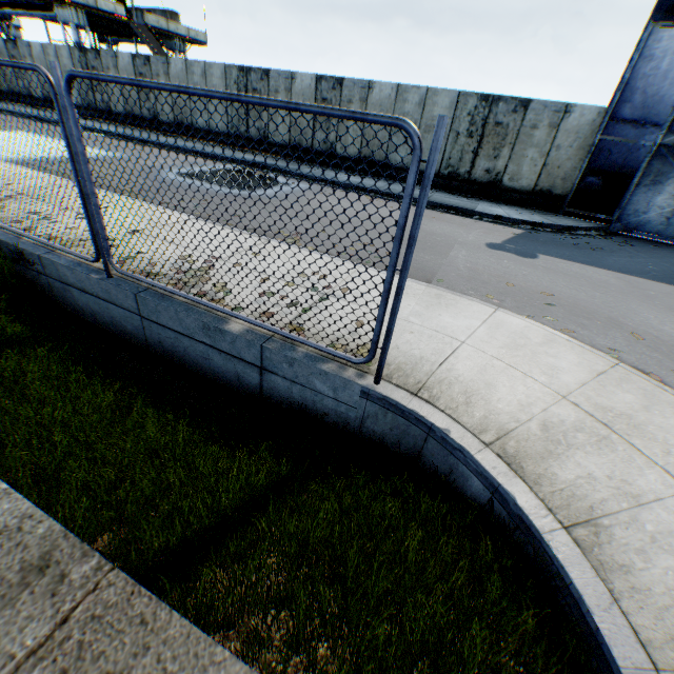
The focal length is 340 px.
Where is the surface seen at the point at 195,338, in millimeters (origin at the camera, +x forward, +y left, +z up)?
(4062, 1708, -19)

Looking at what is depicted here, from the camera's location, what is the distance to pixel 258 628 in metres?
1.93

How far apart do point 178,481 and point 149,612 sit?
4.06 feet

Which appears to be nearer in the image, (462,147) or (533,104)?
(533,104)

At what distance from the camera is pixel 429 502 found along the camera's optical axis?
2.63 meters

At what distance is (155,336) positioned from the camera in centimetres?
441

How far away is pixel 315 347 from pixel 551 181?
13.8 meters

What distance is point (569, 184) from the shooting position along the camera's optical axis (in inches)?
492

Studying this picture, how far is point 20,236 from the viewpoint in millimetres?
5148

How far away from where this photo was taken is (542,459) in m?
2.78

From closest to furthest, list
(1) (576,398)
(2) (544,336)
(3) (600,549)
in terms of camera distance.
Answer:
(3) (600,549)
(1) (576,398)
(2) (544,336)

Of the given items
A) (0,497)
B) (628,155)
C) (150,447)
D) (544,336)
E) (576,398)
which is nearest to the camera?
(0,497)

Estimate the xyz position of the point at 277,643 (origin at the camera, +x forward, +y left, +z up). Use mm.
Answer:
(1941, 343, -1768)

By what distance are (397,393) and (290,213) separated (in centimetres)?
715

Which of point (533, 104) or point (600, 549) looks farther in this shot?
point (533, 104)

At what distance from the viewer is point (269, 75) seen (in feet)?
50.0

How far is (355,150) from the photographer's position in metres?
15.1

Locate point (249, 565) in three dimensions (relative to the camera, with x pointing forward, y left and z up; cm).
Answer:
(215, 56, -145)

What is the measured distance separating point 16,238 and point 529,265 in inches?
379

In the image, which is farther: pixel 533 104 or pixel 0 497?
pixel 533 104

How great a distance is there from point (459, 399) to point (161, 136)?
69.6 feet

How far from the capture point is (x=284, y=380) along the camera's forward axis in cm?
372

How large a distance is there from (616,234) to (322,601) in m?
15.3
